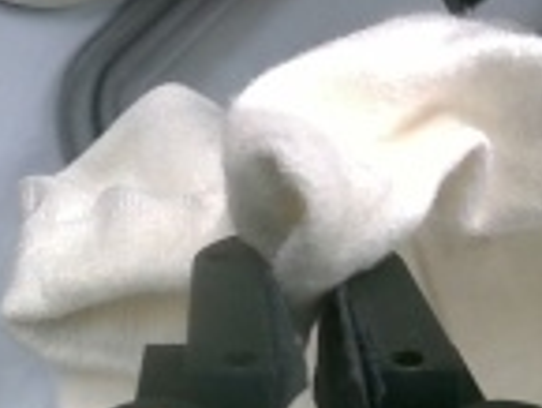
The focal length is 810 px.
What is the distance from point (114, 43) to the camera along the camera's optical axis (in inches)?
6.73

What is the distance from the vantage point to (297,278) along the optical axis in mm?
95

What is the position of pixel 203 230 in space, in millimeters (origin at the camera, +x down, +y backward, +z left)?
(3, -103, 9)

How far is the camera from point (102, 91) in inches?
6.50

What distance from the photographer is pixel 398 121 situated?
0.325ft

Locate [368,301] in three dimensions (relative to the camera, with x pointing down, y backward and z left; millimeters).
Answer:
(10, -87, -10)

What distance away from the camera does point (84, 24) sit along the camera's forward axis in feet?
0.568

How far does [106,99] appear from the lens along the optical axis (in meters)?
0.165

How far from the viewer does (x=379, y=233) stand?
9.4 centimetres

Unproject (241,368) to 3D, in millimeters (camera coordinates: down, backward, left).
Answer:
(15, -72, 3)

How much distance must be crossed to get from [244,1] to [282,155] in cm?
10.2

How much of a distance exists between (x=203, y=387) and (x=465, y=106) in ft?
0.161

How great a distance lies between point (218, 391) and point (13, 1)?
12.3 cm

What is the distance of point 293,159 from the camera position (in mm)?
94

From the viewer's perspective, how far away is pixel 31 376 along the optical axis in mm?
138

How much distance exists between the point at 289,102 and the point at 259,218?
0.014 metres

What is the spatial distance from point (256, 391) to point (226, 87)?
0.367 feet
